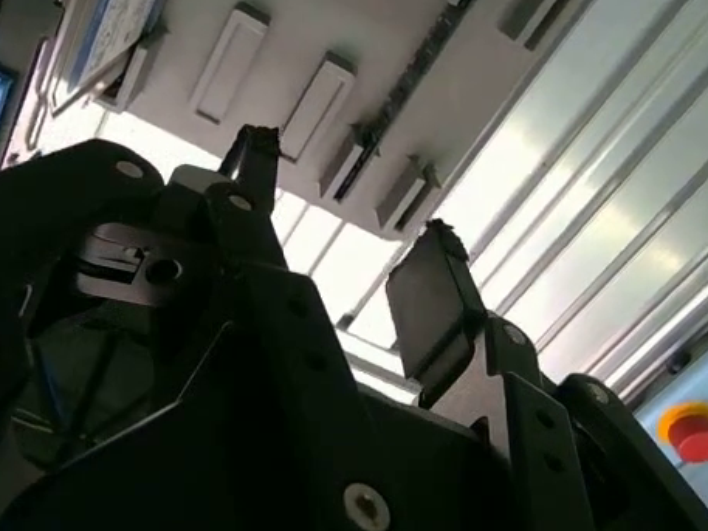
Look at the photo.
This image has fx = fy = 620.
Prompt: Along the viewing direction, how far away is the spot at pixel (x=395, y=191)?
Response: About 32 centimeters

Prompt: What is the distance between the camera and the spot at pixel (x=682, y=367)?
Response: About 40 centimeters

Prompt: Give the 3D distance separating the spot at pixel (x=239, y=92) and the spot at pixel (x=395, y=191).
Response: About 9 centimeters

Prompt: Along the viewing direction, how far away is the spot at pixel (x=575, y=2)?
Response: About 27 centimeters

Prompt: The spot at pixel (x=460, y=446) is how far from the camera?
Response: About 9 centimeters

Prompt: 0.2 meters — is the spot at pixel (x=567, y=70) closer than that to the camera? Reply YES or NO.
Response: NO

